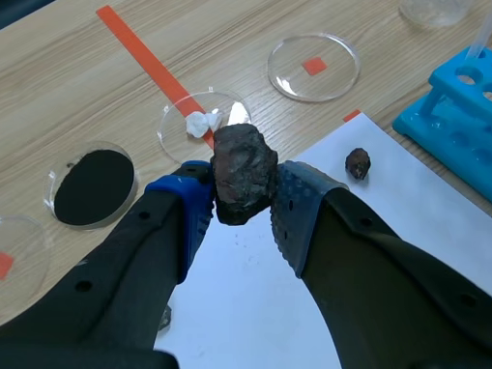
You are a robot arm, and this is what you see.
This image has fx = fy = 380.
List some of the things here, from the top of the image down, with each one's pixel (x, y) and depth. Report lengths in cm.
1. clear glass petri dish: [315, 67], 38.4 cm
2. white crumpled piece: [214, 120], 35.6 cm
3. white crumpled piece: [197, 124], 35.5 cm
4. clear glass petri dish: [180, 146], 36.1 cm
5. black powder: [97, 185], 34.9 cm
6. clear glass petri dish: [90, 185], 35.0 cm

